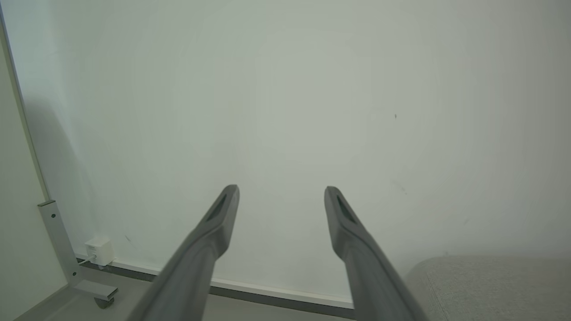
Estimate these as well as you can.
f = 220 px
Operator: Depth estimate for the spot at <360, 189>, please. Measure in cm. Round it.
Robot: 54 centimetres
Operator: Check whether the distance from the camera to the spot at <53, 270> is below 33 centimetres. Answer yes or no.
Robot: no
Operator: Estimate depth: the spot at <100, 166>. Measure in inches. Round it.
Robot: 29 inches
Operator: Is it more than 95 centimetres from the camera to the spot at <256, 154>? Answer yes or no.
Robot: no
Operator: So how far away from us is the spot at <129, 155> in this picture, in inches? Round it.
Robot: 27 inches
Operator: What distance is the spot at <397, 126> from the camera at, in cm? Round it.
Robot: 48 centimetres
